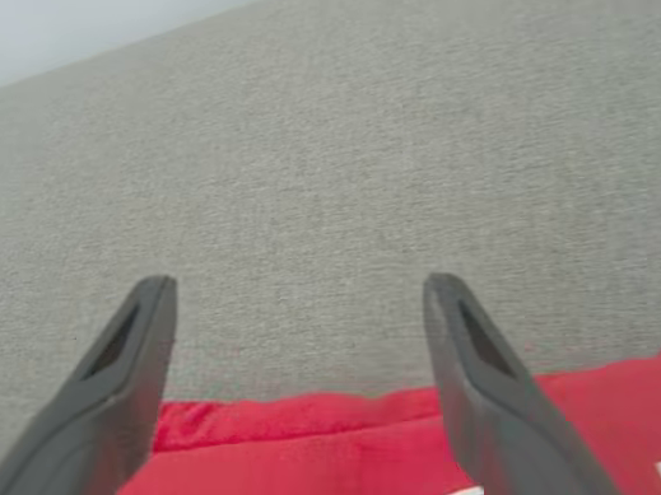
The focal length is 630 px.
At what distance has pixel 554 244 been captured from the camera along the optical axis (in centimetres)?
22.5

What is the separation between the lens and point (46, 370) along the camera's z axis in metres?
0.28

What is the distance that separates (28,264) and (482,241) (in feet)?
0.77

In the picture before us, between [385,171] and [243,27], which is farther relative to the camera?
[243,27]

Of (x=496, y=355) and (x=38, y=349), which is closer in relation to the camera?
(x=496, y=355)

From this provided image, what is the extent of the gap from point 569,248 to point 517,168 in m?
0.04

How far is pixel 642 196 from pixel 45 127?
36.2 cm

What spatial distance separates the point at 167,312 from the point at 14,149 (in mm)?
369

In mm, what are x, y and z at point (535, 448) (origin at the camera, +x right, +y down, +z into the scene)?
(24, 23, 74)

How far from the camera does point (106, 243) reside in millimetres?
313

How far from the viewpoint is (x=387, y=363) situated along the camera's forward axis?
225 millimetres

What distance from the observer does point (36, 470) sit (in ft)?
0.23

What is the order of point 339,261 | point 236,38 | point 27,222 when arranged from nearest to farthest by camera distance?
point 339,261, point 27,222, point 236,38

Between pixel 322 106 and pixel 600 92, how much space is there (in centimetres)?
12.8

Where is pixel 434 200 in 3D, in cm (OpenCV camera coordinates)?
(4.2, -1.9, 25.3)

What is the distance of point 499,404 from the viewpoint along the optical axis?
3.18 inches

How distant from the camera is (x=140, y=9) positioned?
596mm

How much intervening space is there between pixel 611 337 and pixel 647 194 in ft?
0.19

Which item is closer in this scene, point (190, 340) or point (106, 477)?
point (106, 477)

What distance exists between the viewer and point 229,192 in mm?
299

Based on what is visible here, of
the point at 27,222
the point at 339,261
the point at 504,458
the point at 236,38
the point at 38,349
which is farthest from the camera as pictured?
the point at 236,38

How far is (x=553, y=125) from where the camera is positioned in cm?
25.4

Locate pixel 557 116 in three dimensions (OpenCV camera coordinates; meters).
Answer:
(0.092, -0.054, 0.255)
